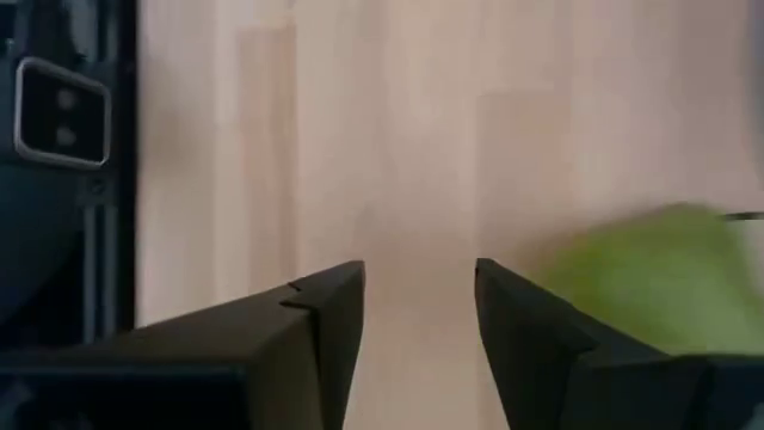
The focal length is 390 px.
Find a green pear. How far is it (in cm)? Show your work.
Position in the image: (653, 272)
Opposite edges: (540, 281), (752, 278)
Span in pixels = sqrt((752 - 540)**2 + (281 - 278)**2) = 212 px
True span ~ 9.3 cm
Distance = focal length * true span / span in pixels = 390 * 9.3 / 212 = 17.1 cm
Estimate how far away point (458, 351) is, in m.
0.18
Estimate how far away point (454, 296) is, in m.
0.19
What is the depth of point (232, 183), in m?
0.21
